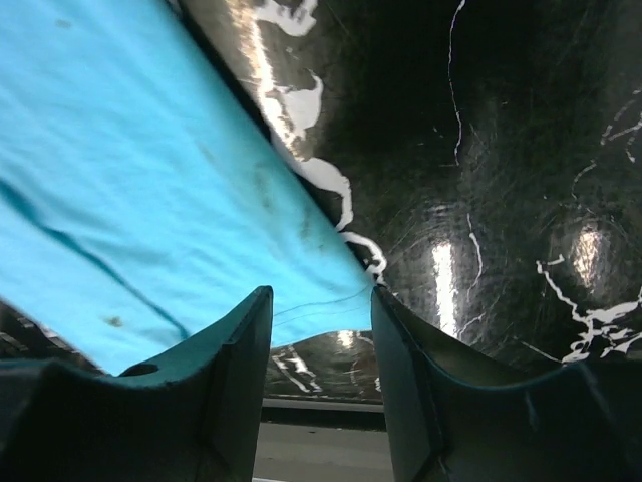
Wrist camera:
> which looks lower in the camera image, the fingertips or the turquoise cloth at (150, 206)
the fingertips
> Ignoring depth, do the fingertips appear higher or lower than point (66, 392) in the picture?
higher
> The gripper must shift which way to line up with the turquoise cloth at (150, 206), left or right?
left
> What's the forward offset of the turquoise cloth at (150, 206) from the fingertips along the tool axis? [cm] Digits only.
4.4
